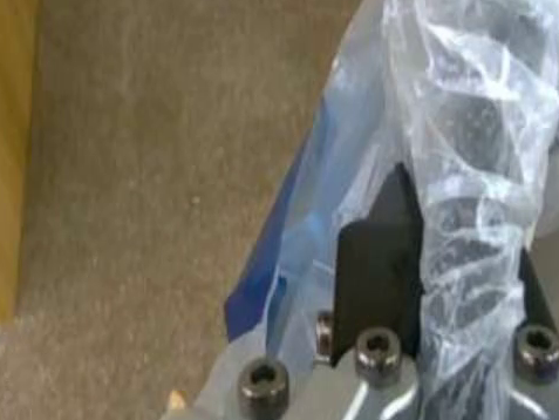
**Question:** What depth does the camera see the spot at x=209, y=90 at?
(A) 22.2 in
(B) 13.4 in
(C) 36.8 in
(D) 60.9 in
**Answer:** (A) 22.2 in

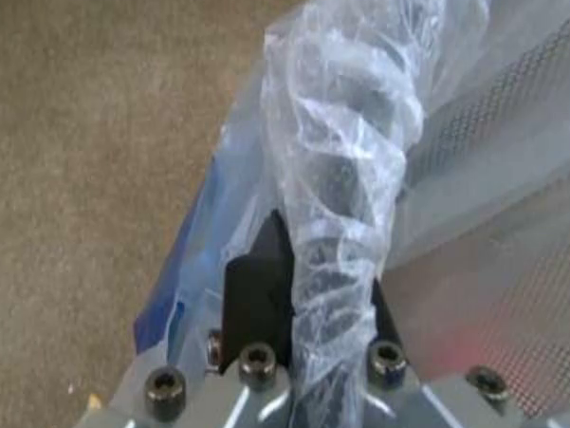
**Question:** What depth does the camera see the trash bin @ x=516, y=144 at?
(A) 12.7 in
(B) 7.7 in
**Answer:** (B) 7.7 in

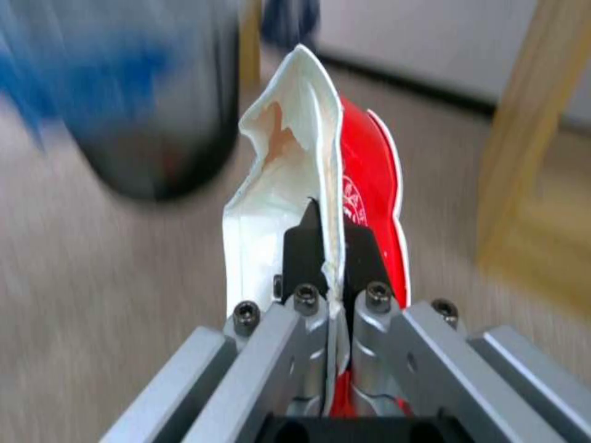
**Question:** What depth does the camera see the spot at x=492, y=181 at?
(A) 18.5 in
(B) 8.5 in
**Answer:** (A) 18.5 in

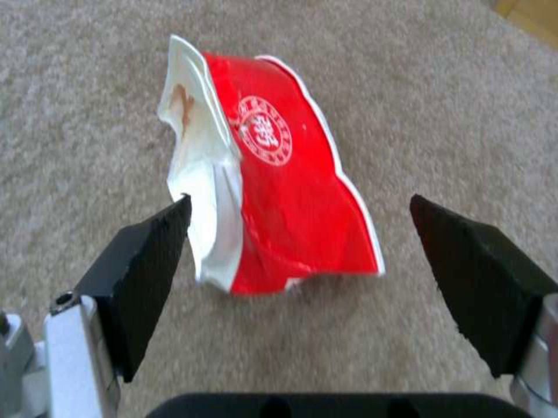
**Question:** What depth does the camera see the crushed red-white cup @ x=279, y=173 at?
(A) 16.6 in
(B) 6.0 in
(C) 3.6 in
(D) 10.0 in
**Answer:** (B) 6.0 in

